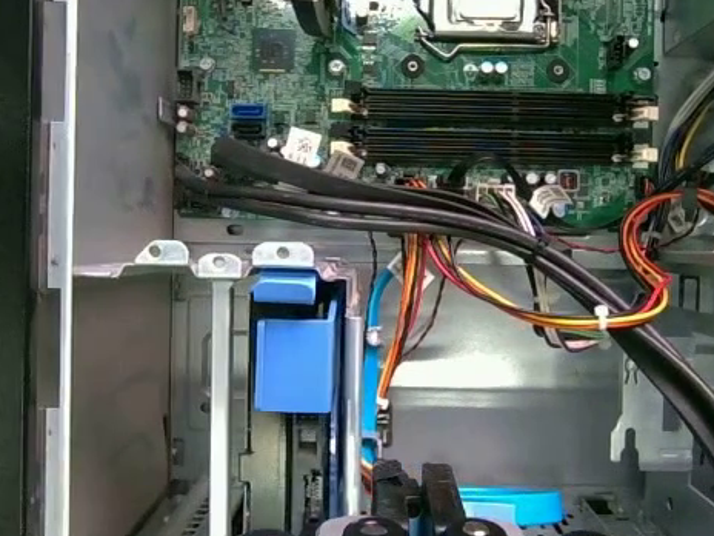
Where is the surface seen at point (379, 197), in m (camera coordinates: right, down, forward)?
(0.009, -0.028, 0.242)

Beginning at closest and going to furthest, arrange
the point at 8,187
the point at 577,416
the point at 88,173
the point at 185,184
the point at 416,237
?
the point at 8,187 → the point at 88,173 → the point at 416,237 → the point at 185,184 → the point at 577,416

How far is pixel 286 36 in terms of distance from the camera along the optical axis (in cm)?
30.6

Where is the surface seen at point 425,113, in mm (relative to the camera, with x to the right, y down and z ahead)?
(34, -78, 302)

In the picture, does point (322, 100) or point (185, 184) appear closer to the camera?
point (185, 184)

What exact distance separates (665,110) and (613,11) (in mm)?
59

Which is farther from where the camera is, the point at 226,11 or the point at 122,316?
the point at 226,11

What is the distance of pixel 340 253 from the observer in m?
0.314

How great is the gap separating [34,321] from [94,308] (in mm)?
73

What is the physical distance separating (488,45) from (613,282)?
139 millimetres

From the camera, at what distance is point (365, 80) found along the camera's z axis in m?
0.306

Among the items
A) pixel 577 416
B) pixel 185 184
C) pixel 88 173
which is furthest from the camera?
pixel 577 416

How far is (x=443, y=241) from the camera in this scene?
0.829ft

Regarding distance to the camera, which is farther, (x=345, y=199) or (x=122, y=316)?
(x=122, y=316)

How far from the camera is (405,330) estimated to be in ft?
0.850

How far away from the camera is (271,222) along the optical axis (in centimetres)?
32.0

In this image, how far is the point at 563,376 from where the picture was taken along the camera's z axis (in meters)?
0.327

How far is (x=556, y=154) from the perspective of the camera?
301 millimetres

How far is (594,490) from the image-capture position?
1.079 feet

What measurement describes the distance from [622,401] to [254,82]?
23.2 cm

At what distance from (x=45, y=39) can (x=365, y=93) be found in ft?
0.552

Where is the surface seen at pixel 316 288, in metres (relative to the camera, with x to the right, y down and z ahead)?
(-0.012, 0.006, 0.175)

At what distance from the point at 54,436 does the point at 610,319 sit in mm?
186
